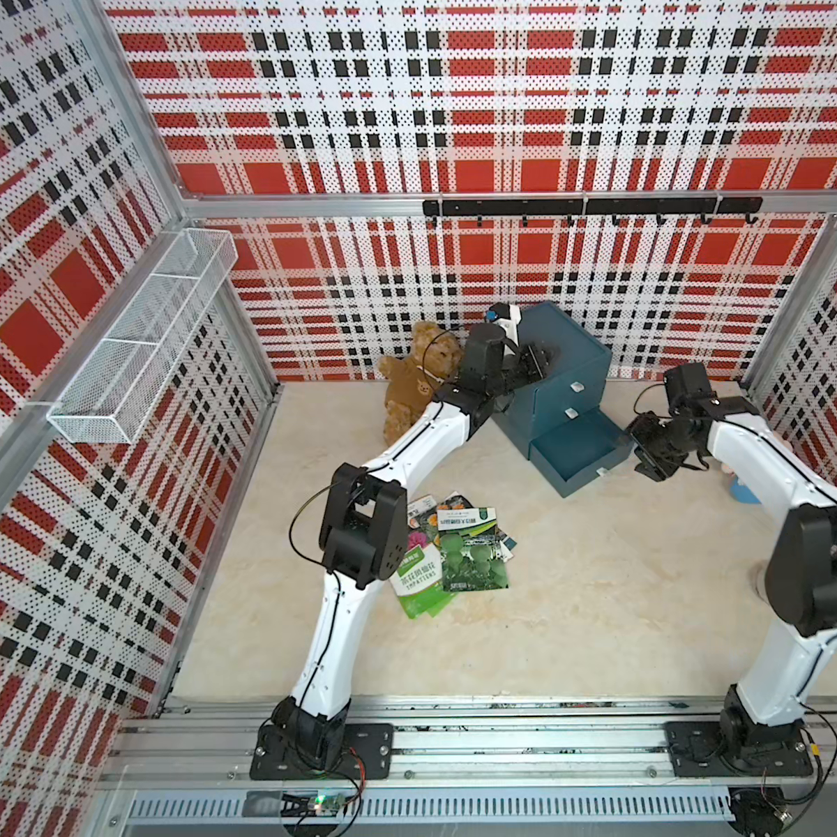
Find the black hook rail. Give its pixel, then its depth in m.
(750, 207), 0.909 m
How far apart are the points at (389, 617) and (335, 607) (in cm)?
28.4
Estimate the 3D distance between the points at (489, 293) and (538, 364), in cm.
33.6
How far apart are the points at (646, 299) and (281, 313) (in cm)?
80.5
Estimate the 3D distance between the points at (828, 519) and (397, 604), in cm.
66.6
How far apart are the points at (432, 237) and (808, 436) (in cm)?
88.1
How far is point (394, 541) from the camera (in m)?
0.60
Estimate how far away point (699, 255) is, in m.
1.03
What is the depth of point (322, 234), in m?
0.98
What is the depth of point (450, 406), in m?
0.74
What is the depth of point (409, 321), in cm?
116.5
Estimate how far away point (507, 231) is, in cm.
98.8
